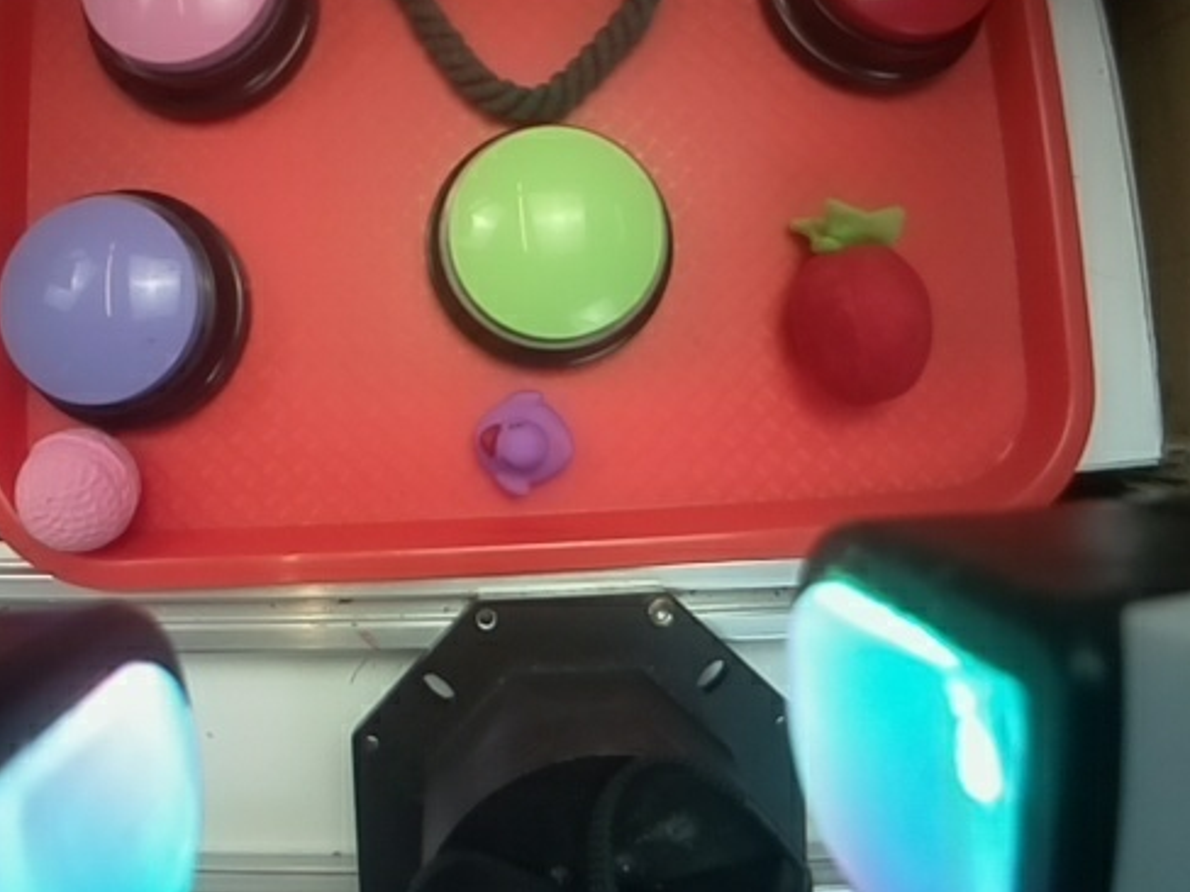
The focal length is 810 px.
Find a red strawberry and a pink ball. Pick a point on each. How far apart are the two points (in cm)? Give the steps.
Red strawberry: at (859, 318), depth ≈ 27.5 cm
Pink ball: at (79, 486), depth ≈ 27.1 cm
Gap across the image ≈ 27.5 cm
Depth gap = 27.5 - 27.1 = 0.4 cm
Total distance = sqrt(gap across the image^2 + depth gap^2) = sqrt(27.5^2 + 0.4^2) = 27.5 cm
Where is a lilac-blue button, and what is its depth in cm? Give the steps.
Position in the image: (110, 293)
Opposite edges: (121, 193), (121, 420)
Size in the image = 420 - 193 = 227 px
Real size ≈ 7.8 cm
Distance = focal length * real size / size in the image = 810 * 7.8 / 227 = 27.8 cm
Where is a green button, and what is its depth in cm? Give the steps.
Position in the image: (552, 235)
Opposite edges: (482, 152), (627, 317)
Size in the image = sqrt((627 - 482)^2 + (317 - 152)^2) = 220 px
Real size ≈ 7.6 cm
Distance = focal length * real size / size in the image = 810 * 7.6 / 220 = 28.0 cm
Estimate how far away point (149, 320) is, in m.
0.265
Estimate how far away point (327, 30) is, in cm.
30.6
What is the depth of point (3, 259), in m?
0.291
